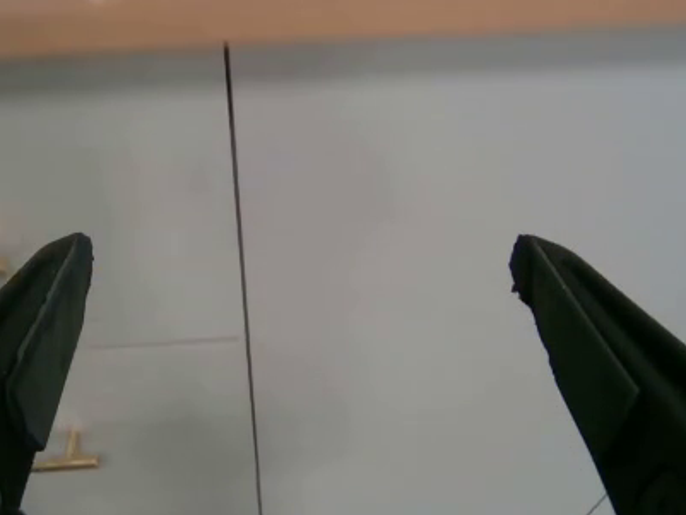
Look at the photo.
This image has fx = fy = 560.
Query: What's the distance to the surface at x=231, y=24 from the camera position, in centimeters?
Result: 22.3 cm
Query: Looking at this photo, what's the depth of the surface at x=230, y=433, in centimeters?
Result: 51.4 cm
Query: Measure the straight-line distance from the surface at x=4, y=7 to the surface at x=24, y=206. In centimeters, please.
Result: 11.9 cm
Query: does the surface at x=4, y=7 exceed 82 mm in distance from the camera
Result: yes
